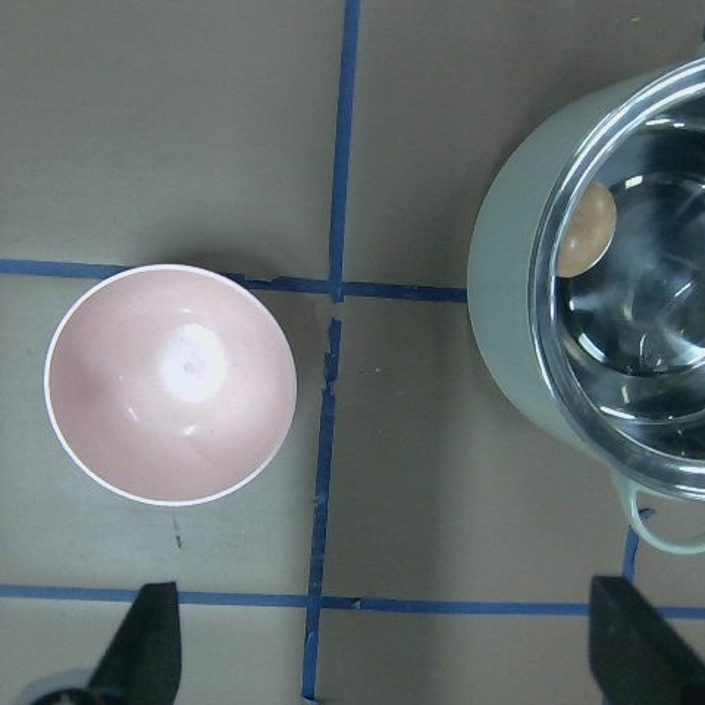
In reality, the pink bowl at pixel (171, 381) is 5.8 inches wide.
From the viewpoint of this photo, the tan egg at pixel (589, 235) is 15.9 inches away.
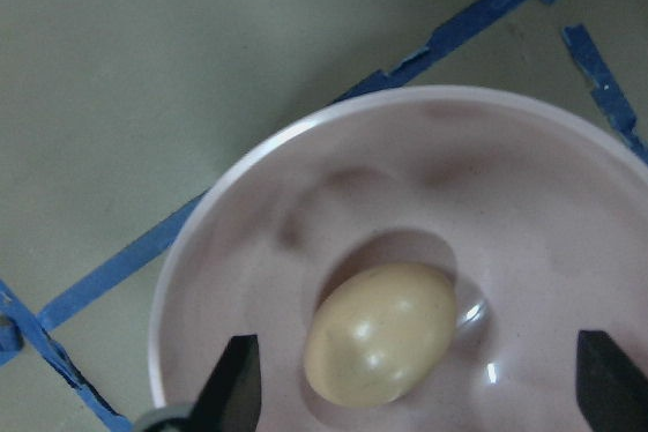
In reality, the egg at pixel (381, 333) is 2.3 inches wide.
From the viewpoint of this photo, the pink bowl at pixel (558, 236) is 7.2 inches away.
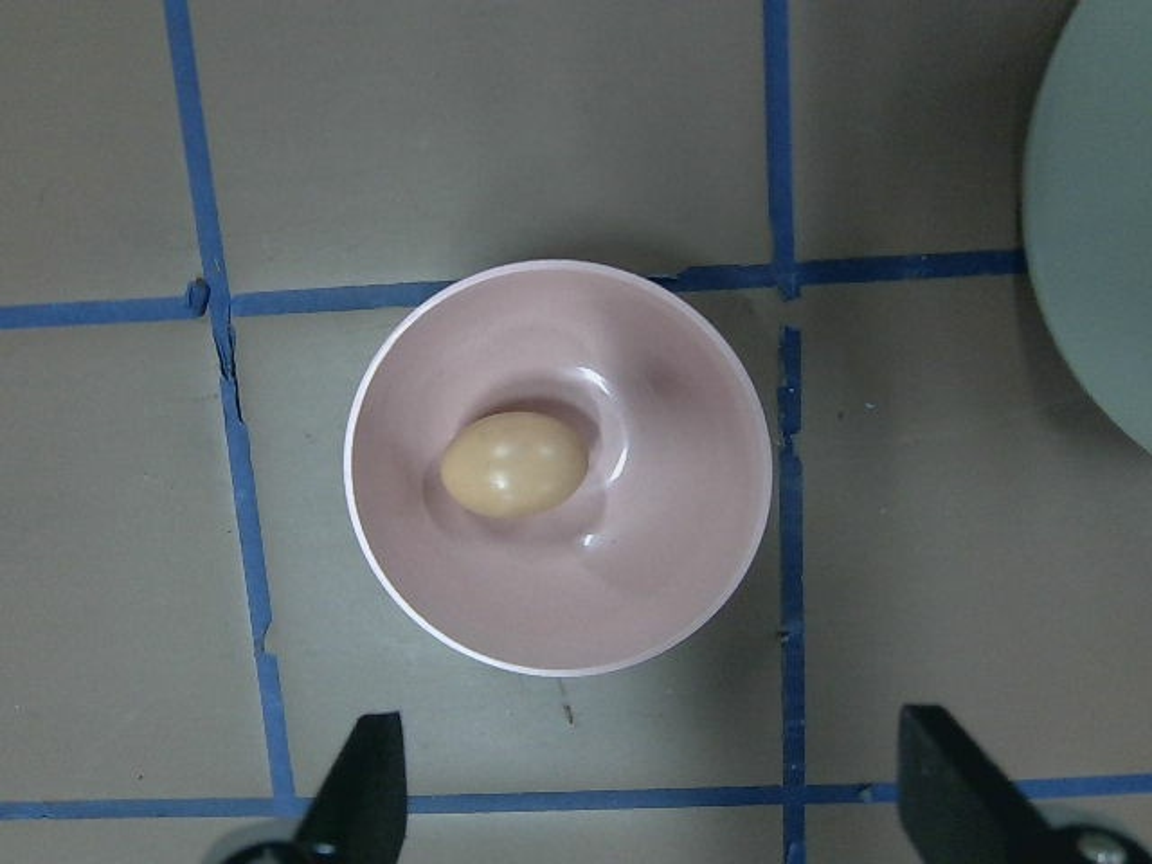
From the viewpoint of this photo, the egg at pixel (513, 463) is 12.6 inches away.
